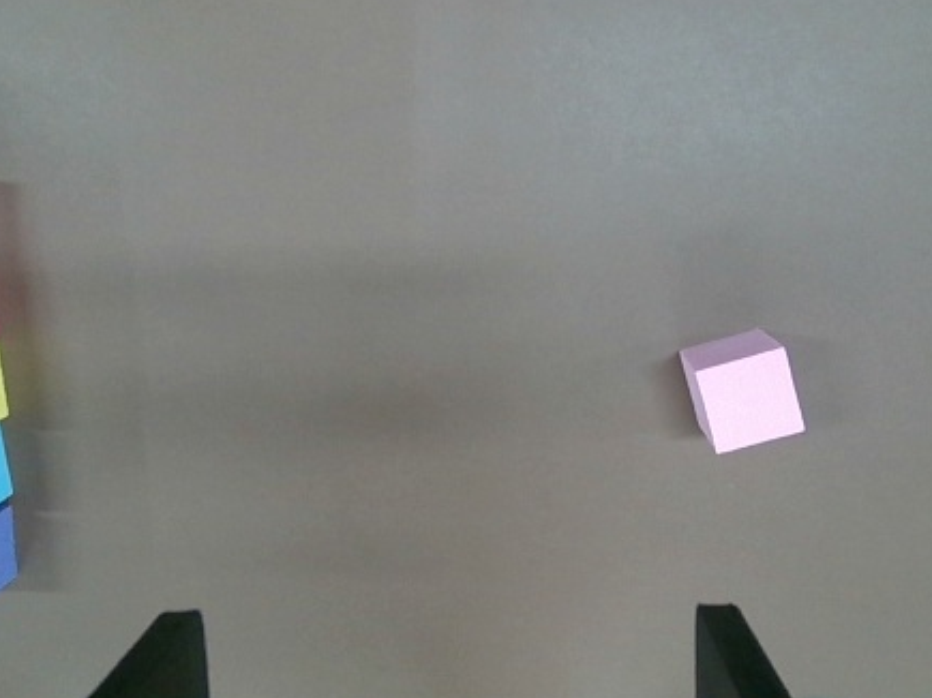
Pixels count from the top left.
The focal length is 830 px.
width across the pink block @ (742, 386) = 6.5 cm
